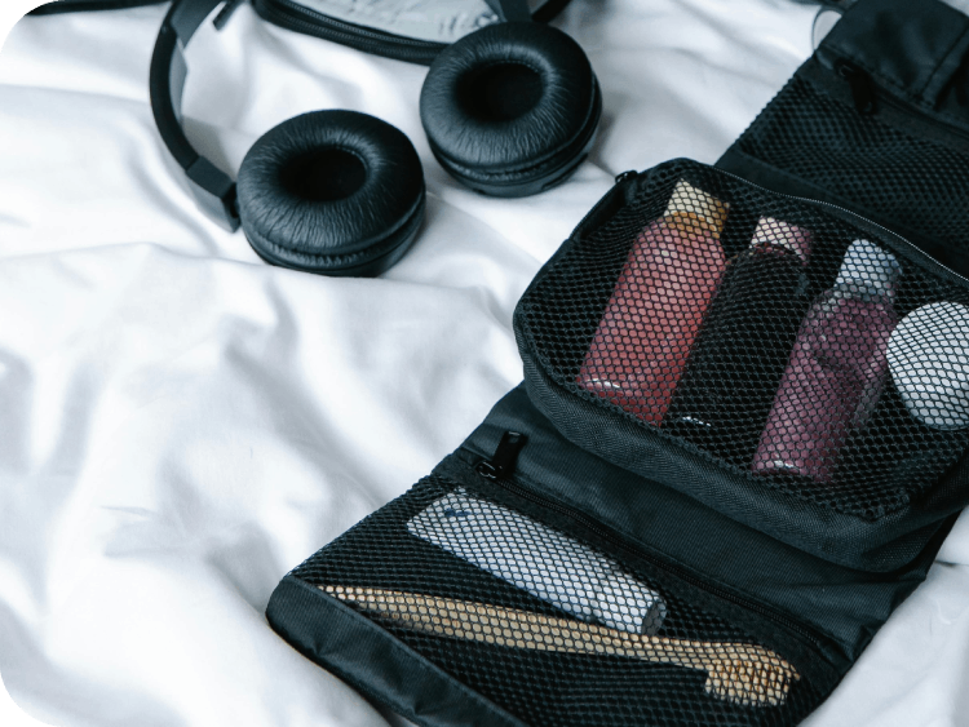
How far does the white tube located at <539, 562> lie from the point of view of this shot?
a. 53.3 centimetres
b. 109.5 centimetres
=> a
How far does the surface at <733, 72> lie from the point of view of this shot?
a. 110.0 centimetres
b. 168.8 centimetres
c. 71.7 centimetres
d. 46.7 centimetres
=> c
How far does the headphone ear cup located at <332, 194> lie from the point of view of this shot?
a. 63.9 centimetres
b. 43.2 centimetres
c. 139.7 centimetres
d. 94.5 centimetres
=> a
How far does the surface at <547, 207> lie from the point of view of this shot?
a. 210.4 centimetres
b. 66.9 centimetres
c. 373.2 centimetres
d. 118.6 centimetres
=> b
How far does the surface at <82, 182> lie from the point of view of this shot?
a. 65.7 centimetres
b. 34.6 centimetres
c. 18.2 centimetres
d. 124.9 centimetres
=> a
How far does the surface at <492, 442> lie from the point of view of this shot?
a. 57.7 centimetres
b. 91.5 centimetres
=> a
